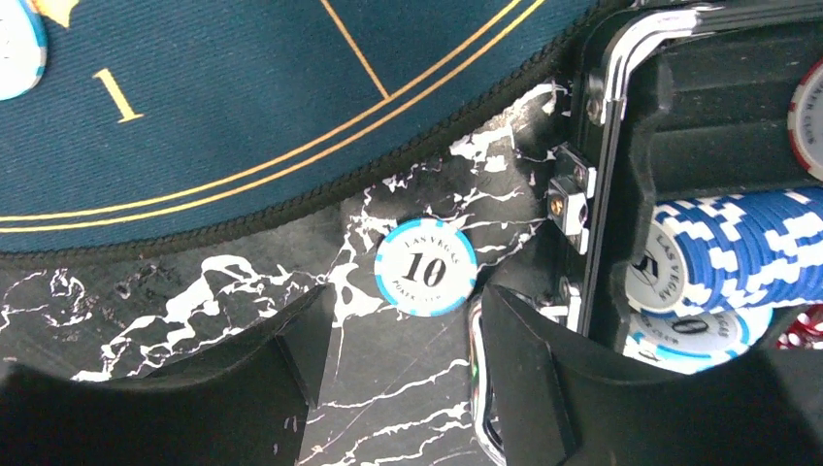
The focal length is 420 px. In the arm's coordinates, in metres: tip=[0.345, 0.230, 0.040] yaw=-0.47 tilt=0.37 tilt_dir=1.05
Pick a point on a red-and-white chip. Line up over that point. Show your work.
Red-and-white chip: pixel (804, 138)
Spot straight below the gripper: (405, 257)
Gap right in the image: about 0.125 m
Gap up in the image: about 0.052 m
Image right, in the arm's axes = (cos(yaw), sin(yaw)) = (cos(-0.47), sin(-0.47)) = (0.892, -0.453)
Image up, in the arm's axes = (-sin(yaw), cos(yaw)) = (0.453, 0.892)
Move = gap right * image right + gap up * image up = 0.125 * (0.892, -0.453) + 0.052 * (0.453, 0.892) = (0.135, -0.010) m
Goal = tip + move = (0.345, 0.230) + (0.135, -0.010) = (0.480, 0.220) m
Length of the move = sqrt(0.135^2 + (-0.010)^2) = 0.135 m
Already lined up (within 0.02 m)? 0.135 >= 0.02, so no
